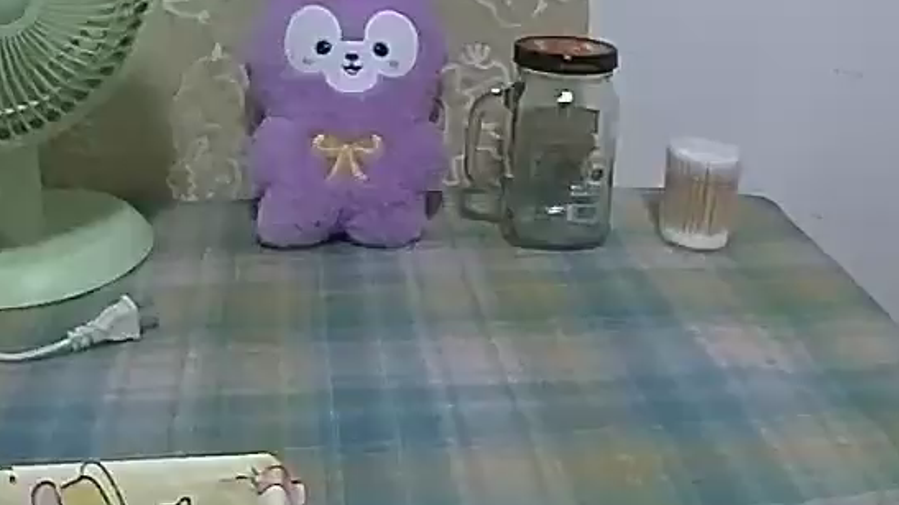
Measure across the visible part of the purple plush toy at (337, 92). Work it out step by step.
Physical size ≈ 12.9 cm
Endpoints: (252, 94), (438, 91)
Size in the image = sqrt((438 - 252)^2 + (94 - 91)^2) = 186 px
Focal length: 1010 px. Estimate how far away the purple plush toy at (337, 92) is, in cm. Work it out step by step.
Depth = focal length * physical size / size in the image = 1010 * 12.9 / 186 = 70.0 cm
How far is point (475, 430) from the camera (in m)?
0.506
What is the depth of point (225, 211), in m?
0.760
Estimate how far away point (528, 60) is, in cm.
65.2
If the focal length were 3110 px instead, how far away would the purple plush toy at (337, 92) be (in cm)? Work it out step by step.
Depth = focal length * physical size / size in the image = 3110 * 12.9 / 186 = 215.7 cm
